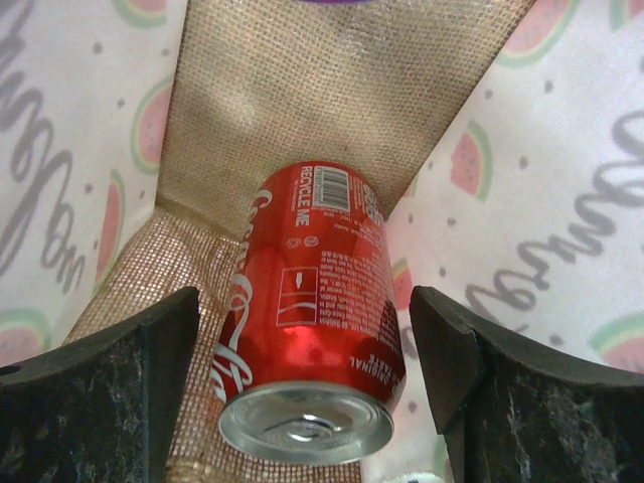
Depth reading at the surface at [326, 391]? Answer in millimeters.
Roughly 109 mm.
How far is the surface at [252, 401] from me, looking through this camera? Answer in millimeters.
Roughly 112 mm.
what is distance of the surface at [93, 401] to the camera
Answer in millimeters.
Roughly 77 mm.
